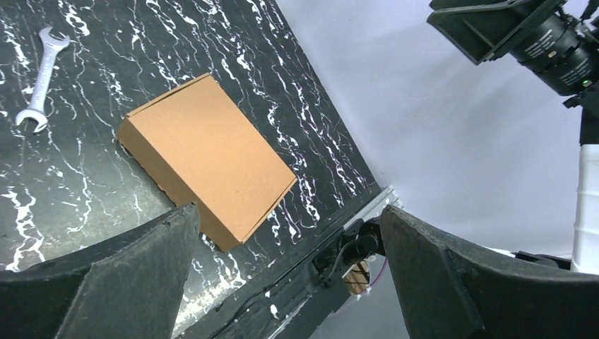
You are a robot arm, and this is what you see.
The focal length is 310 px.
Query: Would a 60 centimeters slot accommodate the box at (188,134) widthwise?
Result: Yes
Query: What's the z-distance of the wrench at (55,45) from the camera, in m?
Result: 0.468 meters
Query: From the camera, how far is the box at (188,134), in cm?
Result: 49.1 centimeters
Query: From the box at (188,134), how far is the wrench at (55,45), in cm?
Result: 24.3 centimeters
